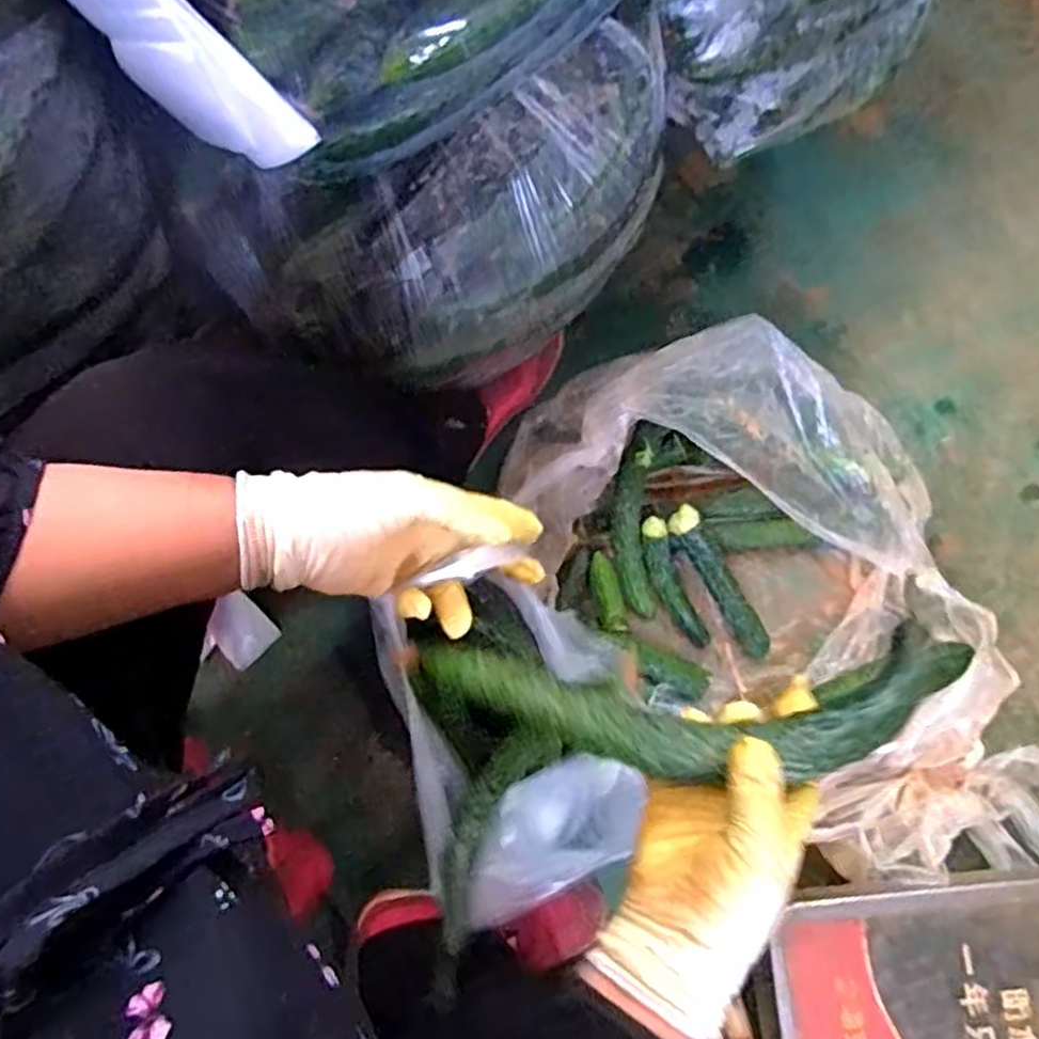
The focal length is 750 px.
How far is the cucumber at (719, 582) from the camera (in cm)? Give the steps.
Edge pixels: (676, 510), (764, 658)
Actual size: about 17.5 cm
Apparent size = sqrt((764 - 676)^2 + (658 - 510)^2) = 172 px
Depth = focal length * actual size / apparent size = 750 * 17.5 / 172 = 76.3 cm
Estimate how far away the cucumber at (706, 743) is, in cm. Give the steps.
Edge pixels: (413, 676), (964, 673)
Actual size: about 30.3 cm
Apparent size = sqrt((964 - 413)^2 + (676 - 673)^2) = 551 px
Depth = focal length * actual size / apparent size = 750 * 30.3 / 551 = 41.2 cm
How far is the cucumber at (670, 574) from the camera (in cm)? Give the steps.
Edge pixels: (650, 516), (702, 648)
Actual size: about 14.7 cm
Apparent size = sqrt((702 - 650)^2 + (648 - 516)^2) = 142 px
Depth = focal length * actual size / apparent size = 750 * 14.7 / 142 = 77.6 cm
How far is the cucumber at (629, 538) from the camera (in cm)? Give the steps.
Edge pixels: (636, 436), (640, 616)
Actual size: about 18.6 cm
Apparent size = sqrt((640 - 636)^2 + (616 - 436)^2) = 180 px
Depth = focal length * actual size / apparent size = 750 * 18.6 / 180 = 77.5 cm
